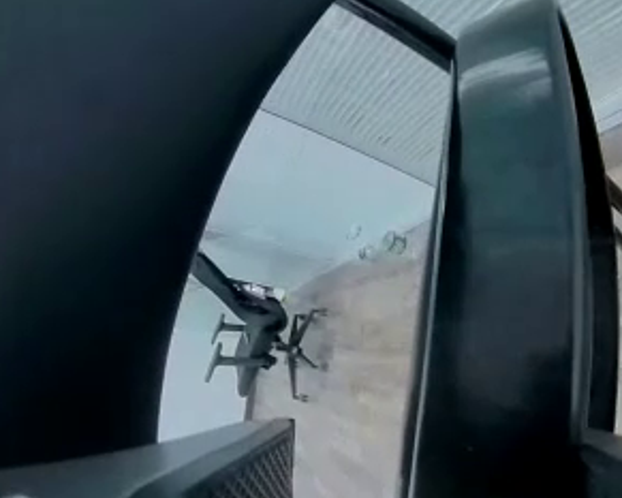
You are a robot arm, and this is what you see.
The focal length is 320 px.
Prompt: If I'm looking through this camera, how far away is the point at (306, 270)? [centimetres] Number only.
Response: 255.8

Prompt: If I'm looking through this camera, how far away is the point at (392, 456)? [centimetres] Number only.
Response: 121.8

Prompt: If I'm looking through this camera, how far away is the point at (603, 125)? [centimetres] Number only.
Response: 64.2

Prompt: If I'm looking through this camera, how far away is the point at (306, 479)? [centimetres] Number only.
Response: 201.7

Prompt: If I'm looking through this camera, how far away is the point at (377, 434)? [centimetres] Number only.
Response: 136.9

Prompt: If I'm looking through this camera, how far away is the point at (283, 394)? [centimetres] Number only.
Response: 285.6

